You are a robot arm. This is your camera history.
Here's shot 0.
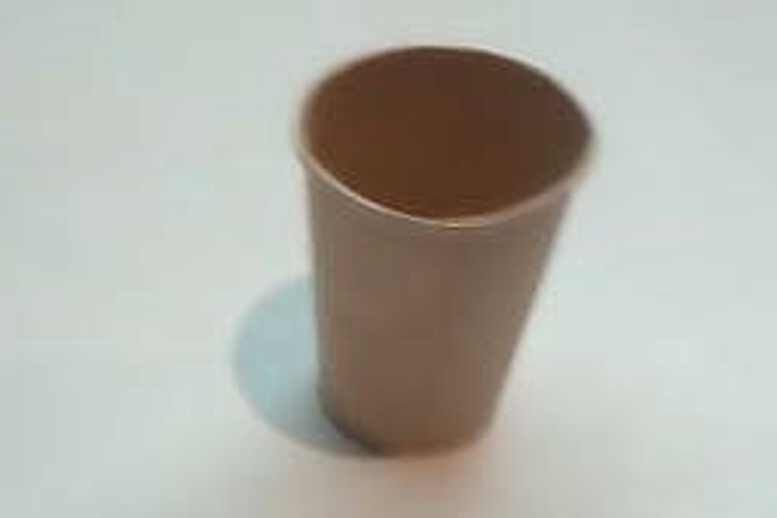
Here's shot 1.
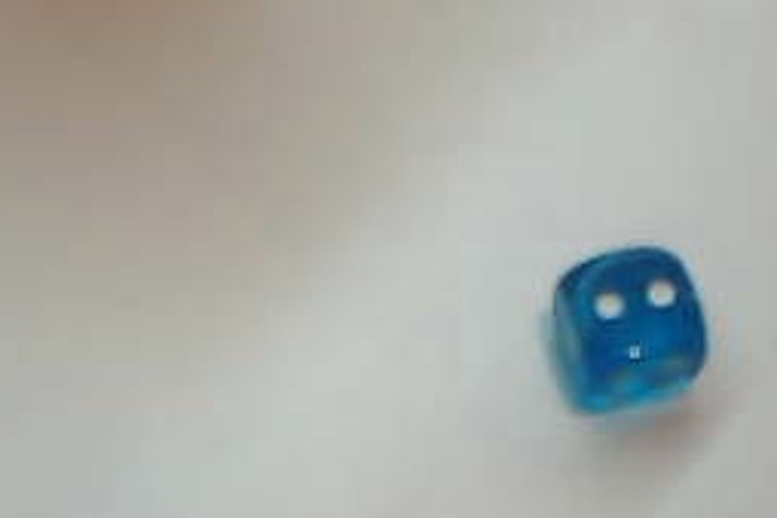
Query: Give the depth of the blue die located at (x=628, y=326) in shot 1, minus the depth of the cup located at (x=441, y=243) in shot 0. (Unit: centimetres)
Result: -18.7 centimeters.
